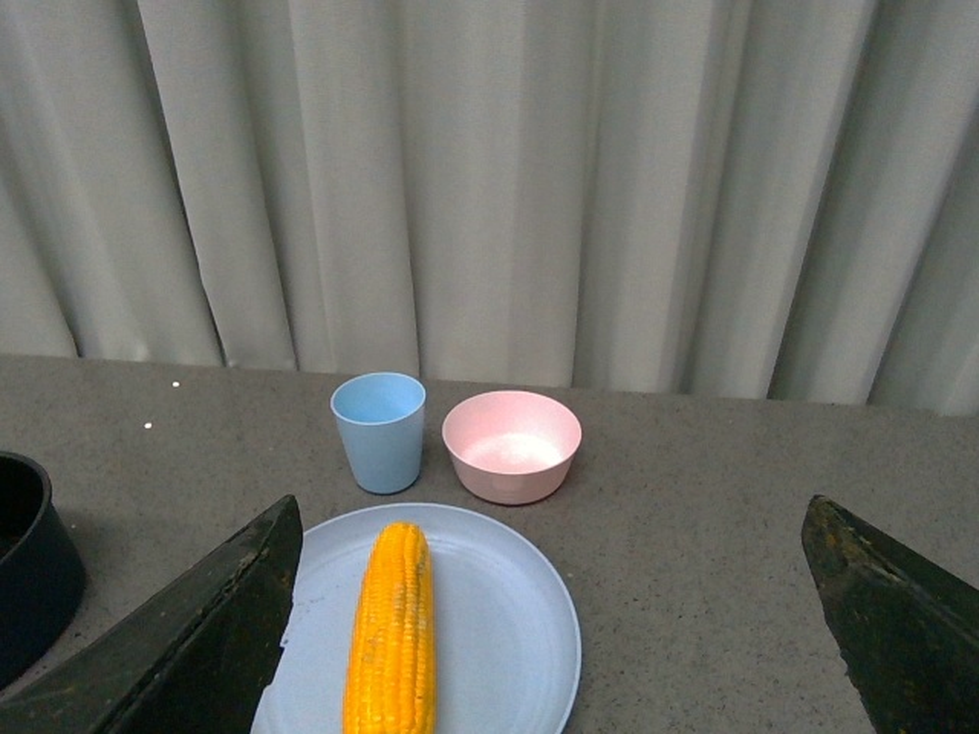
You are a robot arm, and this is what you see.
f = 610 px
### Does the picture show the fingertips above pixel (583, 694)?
yes

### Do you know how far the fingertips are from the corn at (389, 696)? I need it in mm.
about 250 millimetres

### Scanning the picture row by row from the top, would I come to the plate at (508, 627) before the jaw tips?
no

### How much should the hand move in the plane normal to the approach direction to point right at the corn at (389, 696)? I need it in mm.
left by 58 millimetres; down by 220 millimetres

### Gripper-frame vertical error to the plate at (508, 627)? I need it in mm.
down by 270 millimetres

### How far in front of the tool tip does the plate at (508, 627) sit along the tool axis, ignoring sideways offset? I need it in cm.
about 18.3 centimetres

